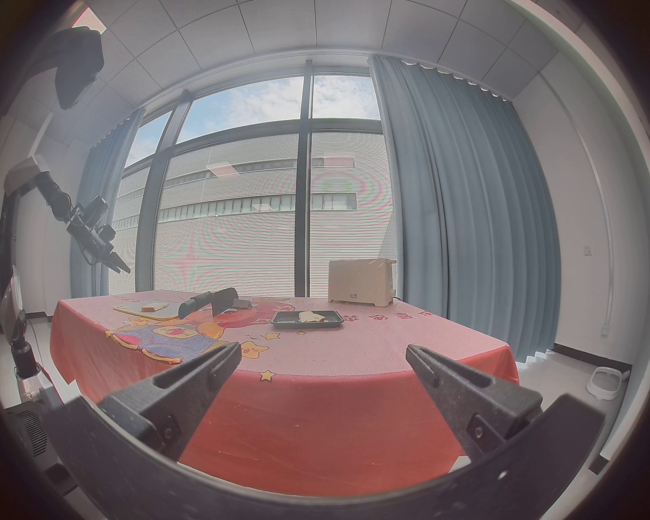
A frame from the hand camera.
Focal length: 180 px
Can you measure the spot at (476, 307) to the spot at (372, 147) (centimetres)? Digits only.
130.0
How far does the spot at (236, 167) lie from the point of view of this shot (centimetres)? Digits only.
117.8
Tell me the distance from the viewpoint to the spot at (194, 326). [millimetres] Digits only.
315
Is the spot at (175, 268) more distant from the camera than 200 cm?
no
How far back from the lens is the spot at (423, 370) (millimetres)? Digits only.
78
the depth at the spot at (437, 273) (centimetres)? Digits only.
83.4
